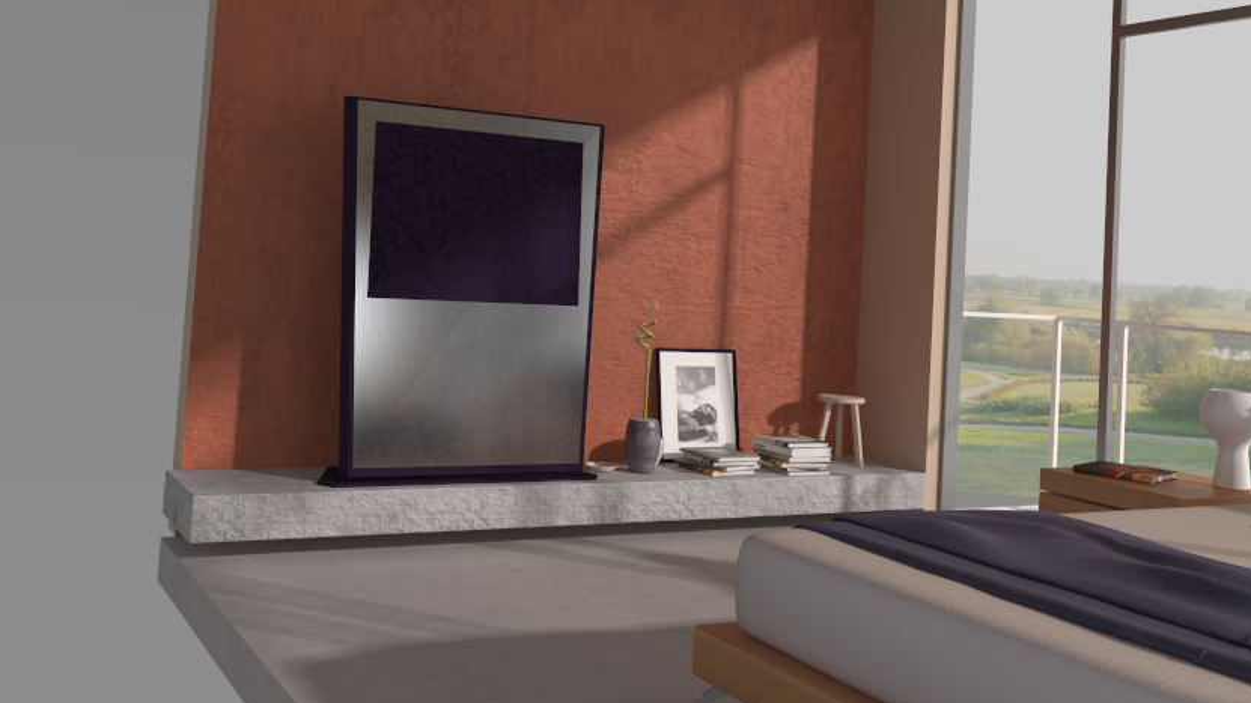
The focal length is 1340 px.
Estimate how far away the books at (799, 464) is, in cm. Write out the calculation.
Edges: (759, 462), (829, 466)
Physical span ≈ 33.9 cm
Span in pixels = √((829 − 759)² + (466 − 462)²) = 70 px
Distance from the camera = focal length × physical span / span in pixels = 1340 × 33.9 / 70 = 648.9 cm
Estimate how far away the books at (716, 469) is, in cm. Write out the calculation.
Edges: (679, 467), (754, 472)
Physical span ≈ 35.8 cm
Span in pixels = √((754 − 679)² + (472 − 467)²) = 75 px
Distance from the camera = focal length × physical span / span in pixels = 1340 × 35.8 / 75 = 639.6 cm
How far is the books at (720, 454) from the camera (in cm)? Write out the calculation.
Edges: (683, 454), (757, 455)
Physical span ≈ 35.7 cm
Span in pixels = √((757 − 683)² + (455 − 454)²) = 74 px
Distance from the camera = focal length × physical span / span in pixels = 1340 × 35.7 / 74 = 646.5 cm
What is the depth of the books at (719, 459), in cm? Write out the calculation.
Edges: (679, 458), (758, 462)
Physical span ≈ 37.7 cm
Span in pixels = √((758 − 679)² + (462 − 458)²) = 79 px
Distance from the camera = focal length × physical span / span in pixels = 1340 × 37.7 / 79 = 639.5 cm
